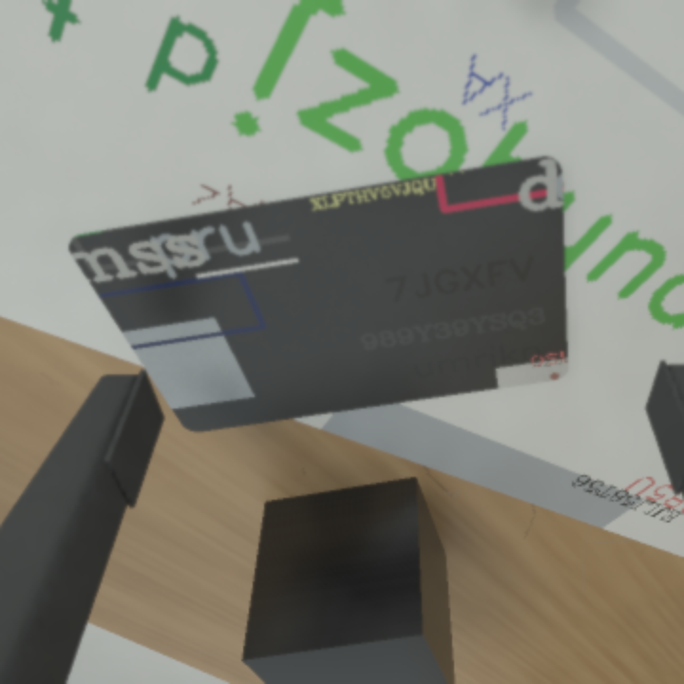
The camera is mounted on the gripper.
Is the card at (344, 295) less than 0.9 centimetres away from the gripper tips or not? Reply YES or NO. NO
Quick one: depth of the cube at (350, 589)? Use a full sentence. The camera sees the cube at (350, 589) at a depth of 15.4 centimetres.
The surface at (527, 339) — how far ahead of the fingertips along the approach axis? Use a full sentence. The fingertips would draw level with the surface at (527, 339) after a forward move of 1.4 centimetres.
Identify whether the cube at (350, 589) is left or right of the gripper in the image. Use a full sentence. In the photo, the cube at (350, 589) is found to the left of the gripper.
